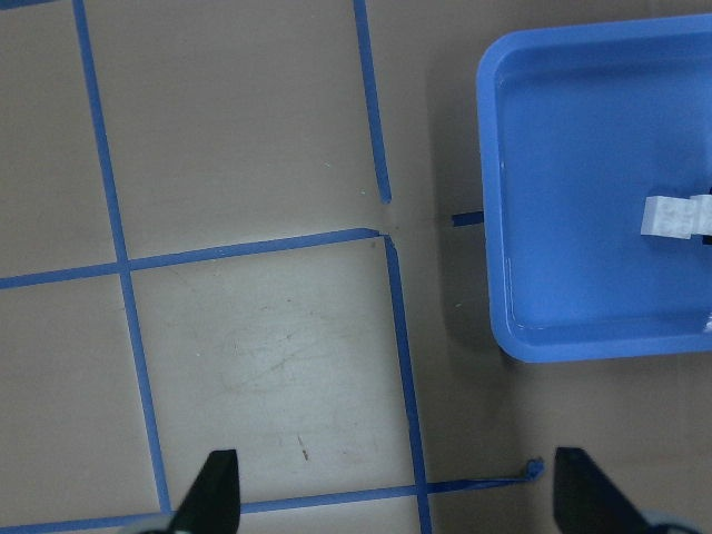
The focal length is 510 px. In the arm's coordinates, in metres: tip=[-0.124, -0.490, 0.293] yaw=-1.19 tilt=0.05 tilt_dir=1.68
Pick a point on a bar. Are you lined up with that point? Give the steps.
Bar: pixel (672, 215)
Where the gripper would land: (388, 301)
Offset right in the image ~ 0.232 m
Offset up in the image ~ 0.074 m
Image right, in the arm's axes = (cos(yaw), sin(yaw)) = (cos(-1.19), sin(-1.19)) = (0.372, -0.928)
Image up, in the arm's axes = (-sin(yaw), cos(yaw)) = (0.928, 0.372)
Move = offset right * image right + offset up * image up = 0.232 * (0.372, -0.928) + 0.074 * (0.928, 0.372) = (0.155, -0.188) m
Target = tip + move = (-0.124, -0.490) + (0.155, -0.188) = (0.031, -0.678) m
Distance to move = sqrt(0.155**2 + (-0.188)**2) = 0.244 m
Lined up (within 0.02 m)? 0.244 >= 0.02, so no
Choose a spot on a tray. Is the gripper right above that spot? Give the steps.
Tray: pixel (492, 224)
Where the gripper would land: (388, 301)
Offset right in the image ~ 0.084 m
Offset up in the image ~ 0.069 m
Image right, in the arm's axes = (cos(yaw), sin(yaw)) = (cos(-1.19), sin(-1.19)) = (0.372, -0.928)
Image up, in the arm's axes = (-sin(yaw), cos(yaw)) = (0.928, 0.372)
Move = offset right * image right + offset up * image up = 0.084 * (0.372, -0.928) + 0.069 * (0.928, 0.372) = (0.095, -0.052) m
Target = tip + move = (-0.124, -0.490) + (0.095, -0.052) = (-0.029, -0.542) m
Distance to move = sqrt(0.095**2 + (-0.052)**2) = 0.108 m
Lined up (within 0.02 m)? 0.108 >= 0.02, so no
